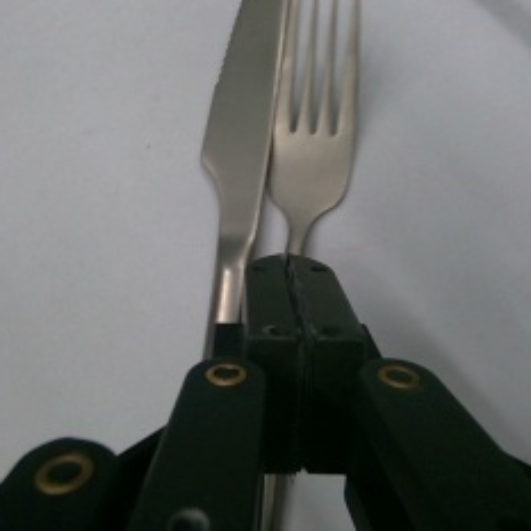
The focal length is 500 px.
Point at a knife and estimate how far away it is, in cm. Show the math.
Pixel: (242, 156)
Edges: (204, 148), (267, 156)
Size in the image = sqrt((267 - 204)^2 + (156 - 148)^2) = 64 px
Physical size: about 1.9 cm
Depth = focal length * physical size / size in the image = 500 * 1.9 / 64 = 14.8 cm
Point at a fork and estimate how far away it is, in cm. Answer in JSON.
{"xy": [313, 156], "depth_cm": 14.3}
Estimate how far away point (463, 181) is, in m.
0.14
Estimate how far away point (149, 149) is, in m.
0.15
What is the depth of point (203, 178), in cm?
14.9
